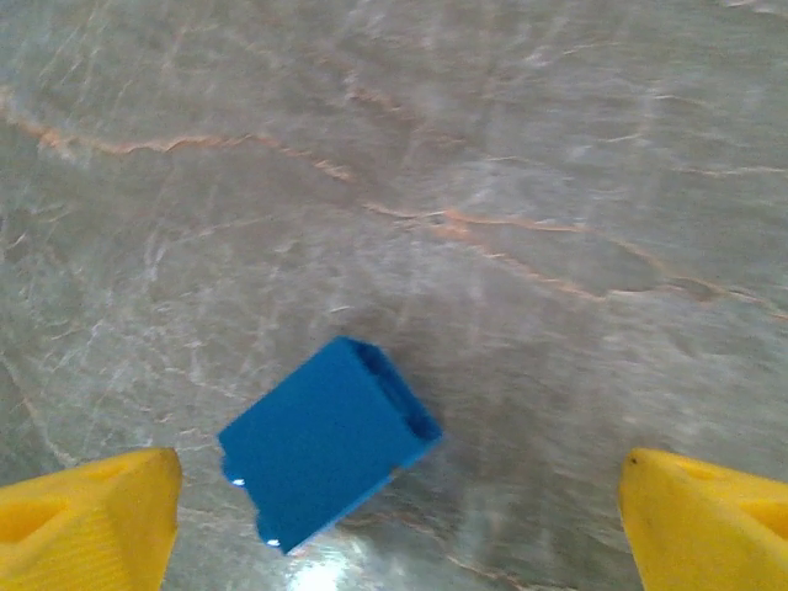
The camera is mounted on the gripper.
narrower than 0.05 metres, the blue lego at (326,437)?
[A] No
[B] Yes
B
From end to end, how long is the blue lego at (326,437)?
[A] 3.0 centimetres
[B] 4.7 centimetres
B
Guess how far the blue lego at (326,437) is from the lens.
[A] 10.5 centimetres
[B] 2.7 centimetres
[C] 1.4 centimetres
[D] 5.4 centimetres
A
